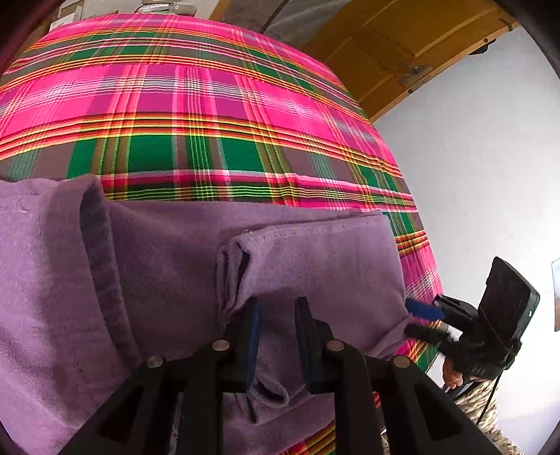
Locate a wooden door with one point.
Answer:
(406, 43)

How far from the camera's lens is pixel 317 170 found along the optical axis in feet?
0.757

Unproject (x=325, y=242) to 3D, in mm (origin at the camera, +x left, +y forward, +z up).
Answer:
(-33, 158, -11)

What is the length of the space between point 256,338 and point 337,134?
303 millimetres

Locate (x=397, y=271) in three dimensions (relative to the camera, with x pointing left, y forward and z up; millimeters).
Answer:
(-117, 194, -42)

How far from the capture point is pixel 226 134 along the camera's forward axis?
0.608 ft

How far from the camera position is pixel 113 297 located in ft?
0.253

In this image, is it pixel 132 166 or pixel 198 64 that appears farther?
pixel 198 64

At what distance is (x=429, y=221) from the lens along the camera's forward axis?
80.5 centimetres

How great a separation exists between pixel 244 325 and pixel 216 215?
0.219ft

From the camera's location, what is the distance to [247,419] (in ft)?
0.307

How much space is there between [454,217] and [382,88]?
0.698 metres

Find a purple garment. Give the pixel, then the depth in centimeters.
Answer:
(174,263), 10.6 centimeters

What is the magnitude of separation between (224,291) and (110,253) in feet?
0.211

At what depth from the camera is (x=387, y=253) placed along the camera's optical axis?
195 mm

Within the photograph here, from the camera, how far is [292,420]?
0.353 feet

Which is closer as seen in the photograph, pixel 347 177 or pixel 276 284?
pixel 276 284

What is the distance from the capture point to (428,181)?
79.5 centimetres

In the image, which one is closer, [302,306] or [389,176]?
[302,306]
